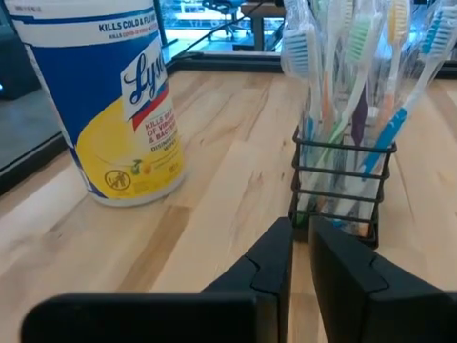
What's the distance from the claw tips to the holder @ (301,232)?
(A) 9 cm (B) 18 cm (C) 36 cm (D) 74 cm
(B)
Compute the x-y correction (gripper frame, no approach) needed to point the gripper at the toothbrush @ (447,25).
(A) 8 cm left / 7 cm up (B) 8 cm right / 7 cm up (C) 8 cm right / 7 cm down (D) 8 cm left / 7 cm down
(B)
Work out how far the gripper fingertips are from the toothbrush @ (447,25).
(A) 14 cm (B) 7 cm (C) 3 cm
(A)
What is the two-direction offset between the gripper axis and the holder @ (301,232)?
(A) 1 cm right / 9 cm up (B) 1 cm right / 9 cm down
(B)
